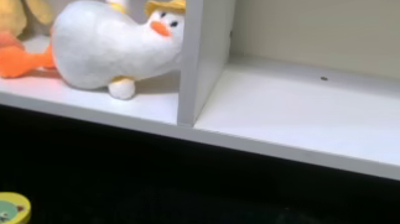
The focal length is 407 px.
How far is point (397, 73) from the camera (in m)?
0.475
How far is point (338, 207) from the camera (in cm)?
38.6
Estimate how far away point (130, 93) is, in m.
0.355
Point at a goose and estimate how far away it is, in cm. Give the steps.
Position in the image: (115, 42)
Opposite edges: (84, 88), (93, 1)
Apparent span = sqrt((93 - 84)^2 + (88 - 1)^2) = 87 px
Real span: about 7.5 cm
Distance from the camera = focal length * real span / apparent span = 407 * 7.5 / 87 = 35.1 cm
